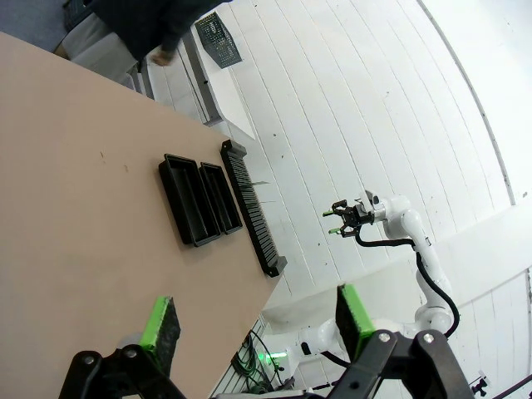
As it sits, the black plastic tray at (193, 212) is 29 mm tall.
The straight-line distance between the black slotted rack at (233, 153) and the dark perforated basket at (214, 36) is 770 mm.
